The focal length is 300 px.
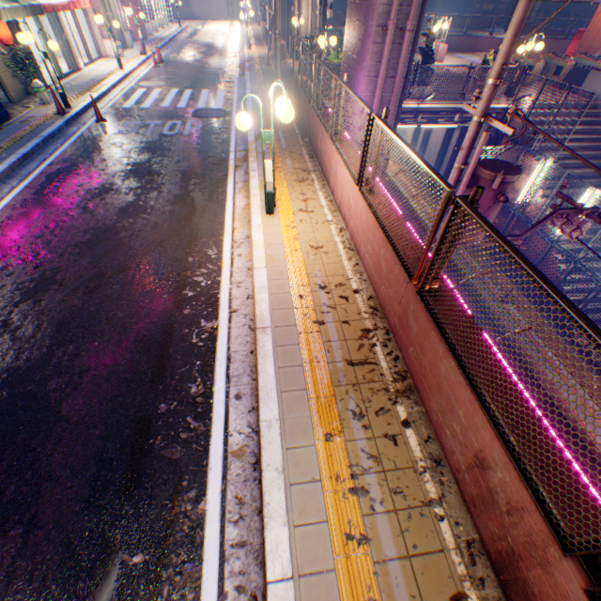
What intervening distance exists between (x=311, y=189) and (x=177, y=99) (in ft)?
34.7

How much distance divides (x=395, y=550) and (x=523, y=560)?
0.99m

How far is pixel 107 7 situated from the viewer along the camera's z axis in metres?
19.8

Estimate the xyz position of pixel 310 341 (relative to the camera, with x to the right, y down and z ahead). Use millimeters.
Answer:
(141, 585, 4301)

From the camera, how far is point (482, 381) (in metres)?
2.54

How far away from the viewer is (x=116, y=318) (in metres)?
4.74

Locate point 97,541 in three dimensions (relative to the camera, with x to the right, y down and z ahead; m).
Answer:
(-1.94, 2.30, 2.86)

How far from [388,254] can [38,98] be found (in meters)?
16.4

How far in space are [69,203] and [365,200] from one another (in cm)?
689

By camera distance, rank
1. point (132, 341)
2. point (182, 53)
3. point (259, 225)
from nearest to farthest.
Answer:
1. point (132, 341)
2. point (259, 225)
3. point (182, 53)

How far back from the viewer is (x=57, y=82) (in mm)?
10789

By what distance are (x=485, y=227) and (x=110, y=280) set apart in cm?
568

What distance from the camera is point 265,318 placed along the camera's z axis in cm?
457

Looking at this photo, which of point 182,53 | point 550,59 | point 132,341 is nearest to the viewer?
point 132,341

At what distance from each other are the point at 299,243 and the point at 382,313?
2.23 meters

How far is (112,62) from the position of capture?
1794cm

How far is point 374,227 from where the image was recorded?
4.77 m

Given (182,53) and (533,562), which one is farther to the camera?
(182,53)

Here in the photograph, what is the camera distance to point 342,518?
9.41 feet

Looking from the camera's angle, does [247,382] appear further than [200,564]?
Yes

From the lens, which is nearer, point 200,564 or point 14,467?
point 200,564

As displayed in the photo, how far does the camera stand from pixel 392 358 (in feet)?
13.5

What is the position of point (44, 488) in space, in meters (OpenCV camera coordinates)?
(-2.67, 1.97, 3.14)
